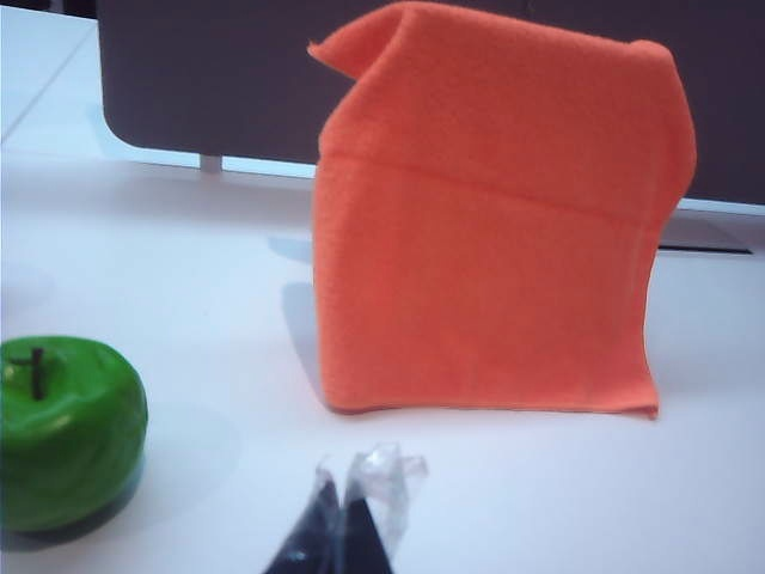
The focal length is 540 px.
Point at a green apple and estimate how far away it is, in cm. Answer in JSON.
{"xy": [66, 431], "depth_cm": 20.8}
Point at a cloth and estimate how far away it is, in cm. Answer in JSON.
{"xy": [490, 239], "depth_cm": 34.6}
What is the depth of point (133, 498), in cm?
26.0
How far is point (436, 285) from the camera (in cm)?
33.9
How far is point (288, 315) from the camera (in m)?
0.407
